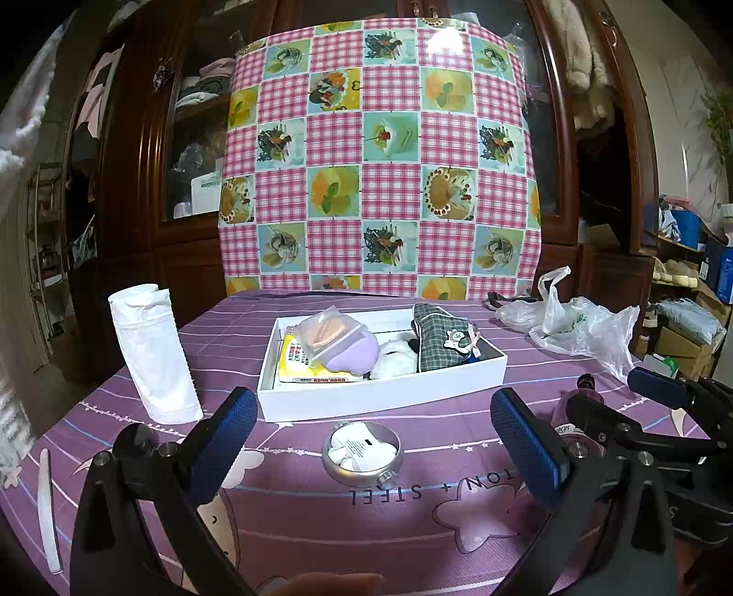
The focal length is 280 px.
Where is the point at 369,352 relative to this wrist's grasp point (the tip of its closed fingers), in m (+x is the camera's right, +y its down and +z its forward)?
(-0.003, 0.016, 0.184)

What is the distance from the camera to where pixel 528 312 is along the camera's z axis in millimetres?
421

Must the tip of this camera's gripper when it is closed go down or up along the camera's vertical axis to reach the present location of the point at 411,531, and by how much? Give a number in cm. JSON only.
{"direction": "down", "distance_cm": 11.3}

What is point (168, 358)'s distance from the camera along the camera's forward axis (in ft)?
0.699

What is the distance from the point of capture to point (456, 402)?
0.914 feet

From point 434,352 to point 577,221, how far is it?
0.598m

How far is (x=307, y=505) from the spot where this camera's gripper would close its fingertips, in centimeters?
12.0

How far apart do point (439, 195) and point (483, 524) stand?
56.5 centimetres

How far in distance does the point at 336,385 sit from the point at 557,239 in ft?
2.103

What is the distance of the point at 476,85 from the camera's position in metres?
0.446

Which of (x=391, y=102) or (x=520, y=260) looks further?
(x=520, y=260)

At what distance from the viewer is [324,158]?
54.3 centimetres

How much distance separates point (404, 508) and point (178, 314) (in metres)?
0.844

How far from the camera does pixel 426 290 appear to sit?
0.640 metres

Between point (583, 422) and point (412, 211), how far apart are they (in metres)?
0.529

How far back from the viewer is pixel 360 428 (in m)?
0.220

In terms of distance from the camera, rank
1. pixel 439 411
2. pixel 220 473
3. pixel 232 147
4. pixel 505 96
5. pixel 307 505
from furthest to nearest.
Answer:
pixel 232 147, pixel 505 96, pixel 439 411, pixel 307 505, pixel 220 473

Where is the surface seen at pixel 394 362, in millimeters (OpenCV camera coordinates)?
(22, 57, 286)

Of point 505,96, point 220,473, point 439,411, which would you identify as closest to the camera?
point 220,473

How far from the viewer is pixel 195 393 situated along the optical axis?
0.774 ft

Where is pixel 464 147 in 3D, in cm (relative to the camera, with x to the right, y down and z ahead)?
(19.4, -33.9, 50.3)

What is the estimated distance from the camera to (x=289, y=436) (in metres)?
0.231

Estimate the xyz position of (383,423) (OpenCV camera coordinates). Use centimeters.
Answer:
(1.0, 11.0, 24.9)

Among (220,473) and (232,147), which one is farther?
(232,147)

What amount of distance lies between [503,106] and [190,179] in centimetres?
83.9

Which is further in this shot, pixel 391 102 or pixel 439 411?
pixel 391 102

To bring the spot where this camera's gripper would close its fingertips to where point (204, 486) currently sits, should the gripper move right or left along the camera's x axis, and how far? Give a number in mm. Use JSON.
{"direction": "left", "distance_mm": 50}
